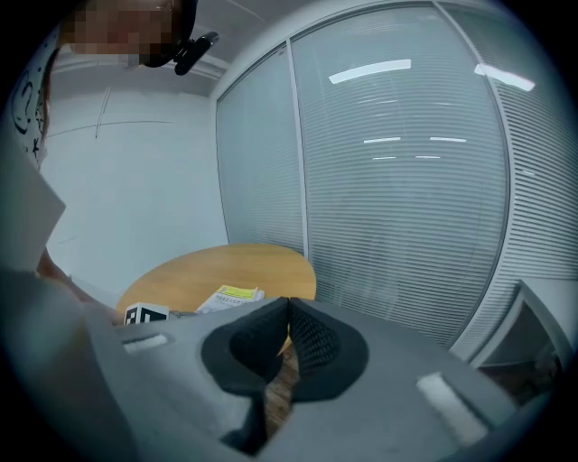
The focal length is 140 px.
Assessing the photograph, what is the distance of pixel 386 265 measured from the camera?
0.606m

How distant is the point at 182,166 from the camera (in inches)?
46.84

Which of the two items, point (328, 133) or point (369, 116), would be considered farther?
point (328, 133)

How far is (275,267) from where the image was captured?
661 millimetres

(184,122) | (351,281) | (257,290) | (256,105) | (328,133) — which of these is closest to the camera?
(257,290)

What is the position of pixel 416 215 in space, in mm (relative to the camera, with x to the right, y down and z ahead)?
(565, -62, 479)

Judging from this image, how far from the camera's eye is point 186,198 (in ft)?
4.143

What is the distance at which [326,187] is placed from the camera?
28.27 inches

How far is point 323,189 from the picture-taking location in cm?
73.2

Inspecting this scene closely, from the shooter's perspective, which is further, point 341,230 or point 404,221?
point 341,230

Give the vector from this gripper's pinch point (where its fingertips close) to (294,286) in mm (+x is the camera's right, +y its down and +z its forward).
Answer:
(25, 172, 401)

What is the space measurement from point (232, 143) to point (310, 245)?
1197 mm

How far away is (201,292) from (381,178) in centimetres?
92.3

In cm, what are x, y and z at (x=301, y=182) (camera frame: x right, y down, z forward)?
(6.6, -27.8, 79.3)

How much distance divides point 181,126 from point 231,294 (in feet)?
6.100

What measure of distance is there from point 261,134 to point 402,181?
0.972 metres

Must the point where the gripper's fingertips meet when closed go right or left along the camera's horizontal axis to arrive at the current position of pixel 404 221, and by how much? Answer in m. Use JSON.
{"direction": "right", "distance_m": 0.530}

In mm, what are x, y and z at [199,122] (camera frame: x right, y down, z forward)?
(-1076, -1264, 1184)

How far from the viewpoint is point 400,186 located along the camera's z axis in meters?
0.498

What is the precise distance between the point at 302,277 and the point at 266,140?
3.102 ft

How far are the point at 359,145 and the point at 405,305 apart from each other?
2.896 feet

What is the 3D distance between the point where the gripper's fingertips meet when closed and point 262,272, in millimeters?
551

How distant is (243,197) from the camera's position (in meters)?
1.192

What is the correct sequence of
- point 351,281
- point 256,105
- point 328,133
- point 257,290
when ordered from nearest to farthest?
point 257,290 → point 328,133 → point 351,281 → point 256,105

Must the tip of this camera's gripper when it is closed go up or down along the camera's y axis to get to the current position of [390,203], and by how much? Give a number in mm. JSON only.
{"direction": "up", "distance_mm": 171}

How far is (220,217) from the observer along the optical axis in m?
1.499

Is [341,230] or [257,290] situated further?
[341,230]
